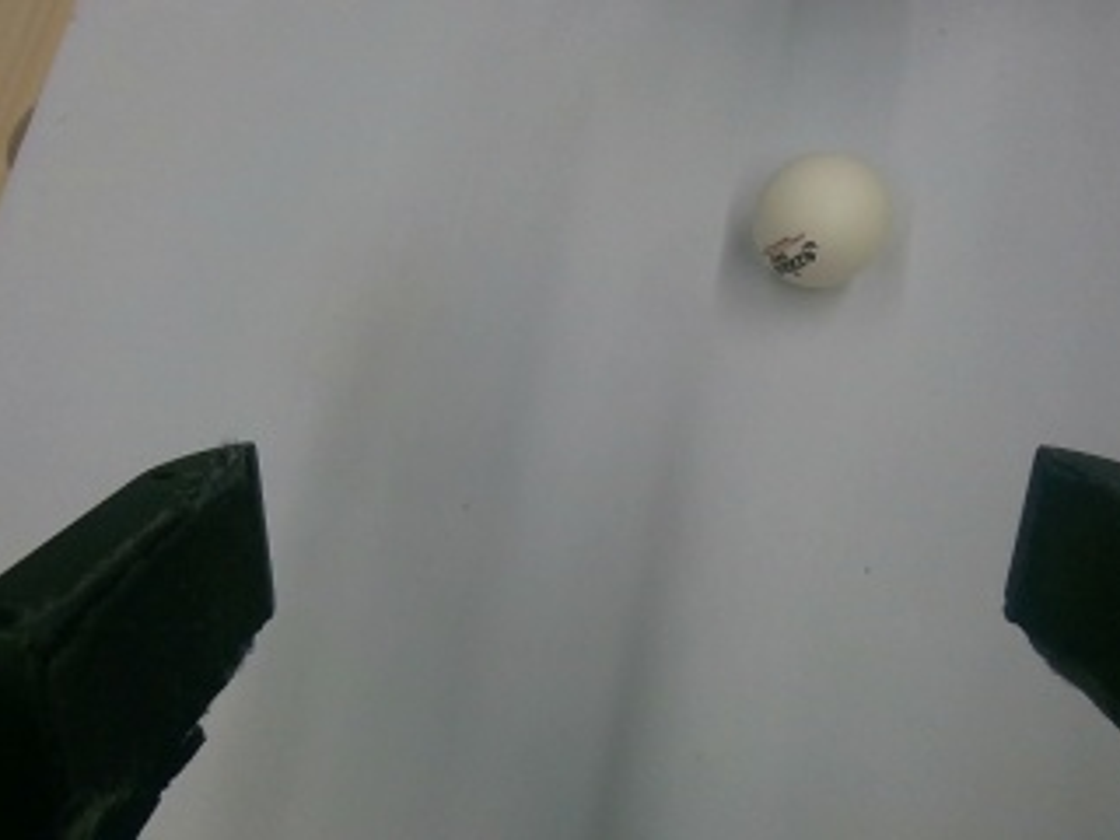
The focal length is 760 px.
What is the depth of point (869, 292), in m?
0.244
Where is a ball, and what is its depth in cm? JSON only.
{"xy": [820, 218], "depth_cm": 21.6}
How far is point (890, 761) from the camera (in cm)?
21.0
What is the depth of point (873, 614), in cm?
22.1
